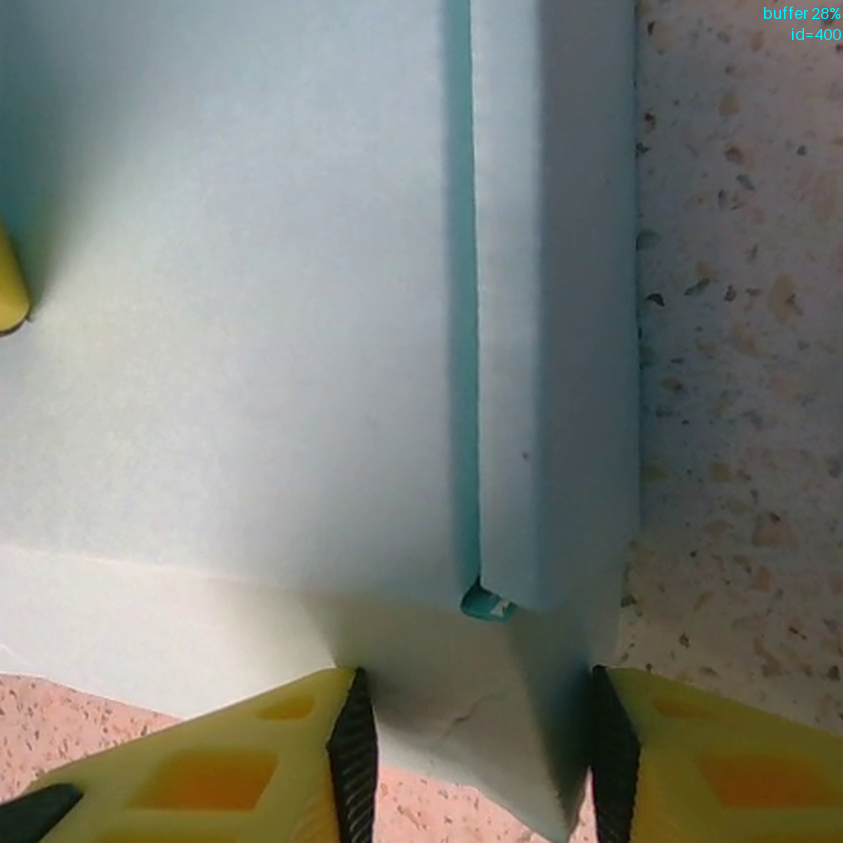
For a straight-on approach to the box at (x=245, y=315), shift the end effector 2.7 cm left and 4.8 cm up.
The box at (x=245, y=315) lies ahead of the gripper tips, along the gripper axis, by 1.1 cm.
